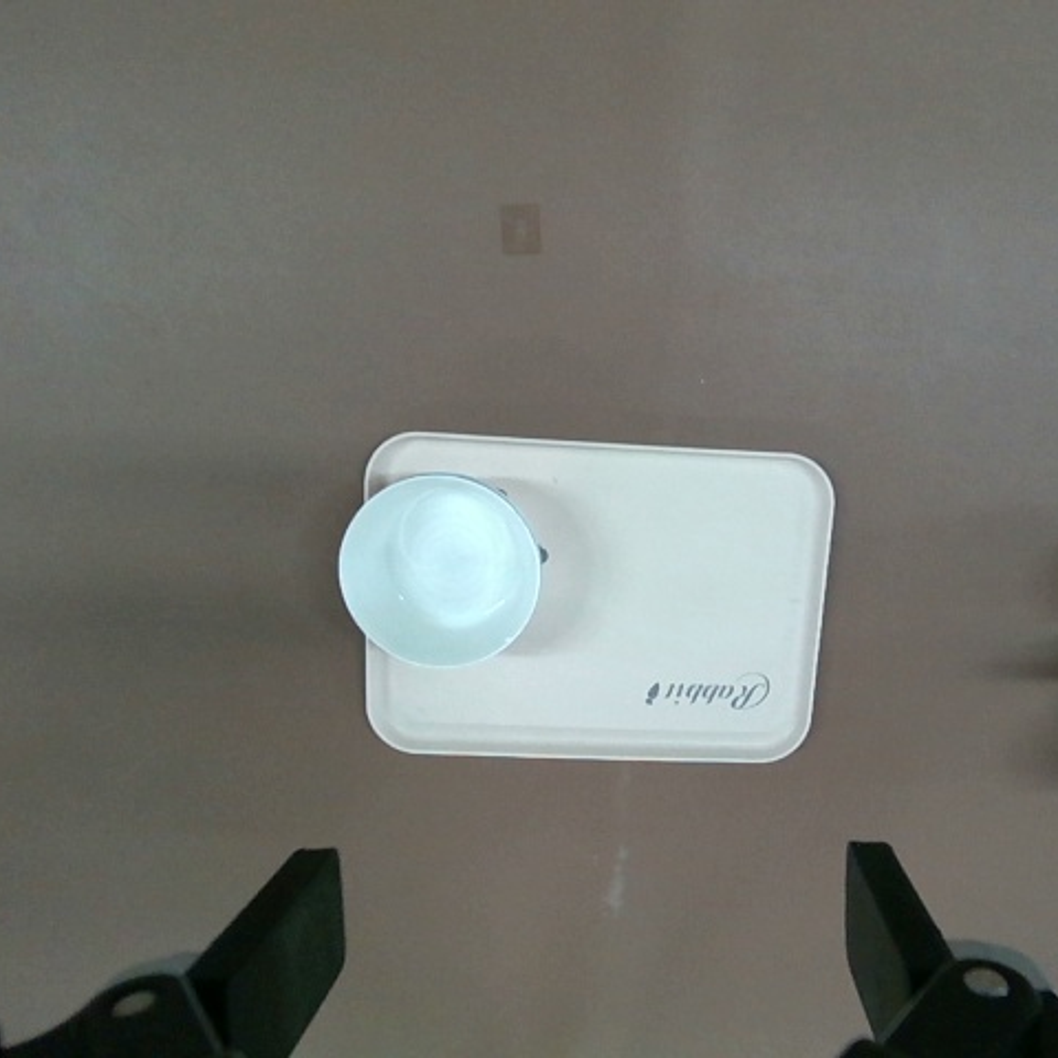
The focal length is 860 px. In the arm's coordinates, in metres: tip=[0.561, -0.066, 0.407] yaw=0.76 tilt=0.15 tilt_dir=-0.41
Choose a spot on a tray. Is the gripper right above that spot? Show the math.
Tray: at (691, 571)
Where the gripper would land: (599, 493)
Offset right in the picture: about 0.060 m
Offset up in the picture: about -0.056 m
Picture right, in the arm's axes = (cos(yaw), sin(yaw)) = (cos(0.76), sin(0.76)) = (0.725, 0.689)
Picture up, in the arm's axes = (-sin(yaw), cos(yaw)) = (-0.689, 0.725)
Move = offset right * picture right + offset up * picture up = 0.060 * (0.725, 0.689) + (-0.056) * (-0.689, 0.725) = (0.082, 0.001) m
New position = tip + move = (0.561, -0.066) + (0.082, 0.001) = (0.643, -0.065) m
Distance to move = sqrt(0.082^2 + 0.001^2) = 0.082 m
Lined up (within 0.02 m)? 0.082 >= 0.02, so no
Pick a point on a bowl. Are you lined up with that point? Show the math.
Bowl: at (441, 569)
Where the gripper would land: (599, 493)
Offset right in the picture: about -0.104 m
Offset up in the picture: about -0.044 m
Picture right, in the arm's axes = (cos(yaw), sin(yaw)) = (cos(0.76), sin(0.76)) = (0.725, 0.689)
Picture up, in the arm's axes = (-sin(yaw), cos(yaw)) = (-0.689, 0.725)
Move = offset right * picture right + offset up * picture up = -0.104 * (0.725, 0.689) + (-0.044) * (-0.689, 0.725) = (-0.045, -0.104) m
New position = tip + move = (0.561, -0.066) + (-0.045, -0.104) = (0.516, -0.170) m
Distance to move = sqrt((-0.045)^2 + (-0.104)^2) = 0.113 m
Lined up (within 0.02 m)? 0.113 >= 0.02, so no
